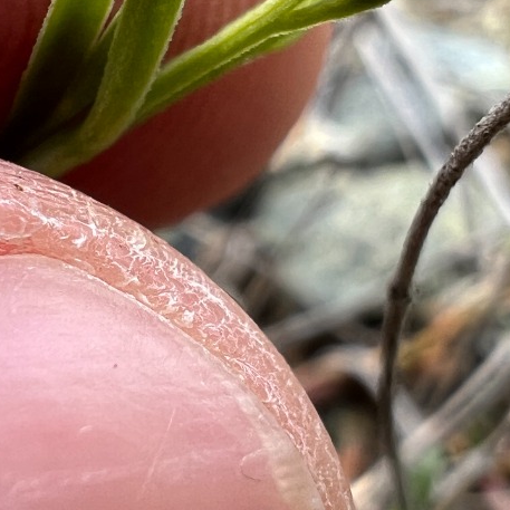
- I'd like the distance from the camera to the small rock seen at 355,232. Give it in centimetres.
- Maybe 8.7 centimetres.
